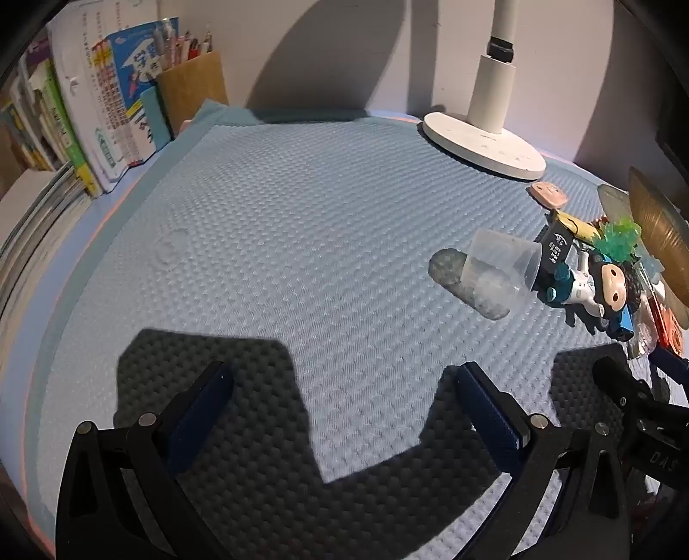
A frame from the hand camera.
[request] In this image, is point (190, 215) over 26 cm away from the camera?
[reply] No.
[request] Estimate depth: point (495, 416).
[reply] About 7.0 cm.
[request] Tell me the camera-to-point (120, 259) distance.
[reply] About 14.9 cm.
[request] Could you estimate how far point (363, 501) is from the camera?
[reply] About 7.8 cm.
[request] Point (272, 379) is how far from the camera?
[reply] About 10.8 cm.
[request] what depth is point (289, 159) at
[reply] About 21.0 cm.
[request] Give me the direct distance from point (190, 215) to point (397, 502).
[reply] About 21.6 cm.
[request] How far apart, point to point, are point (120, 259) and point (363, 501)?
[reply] About 21.9 cm.
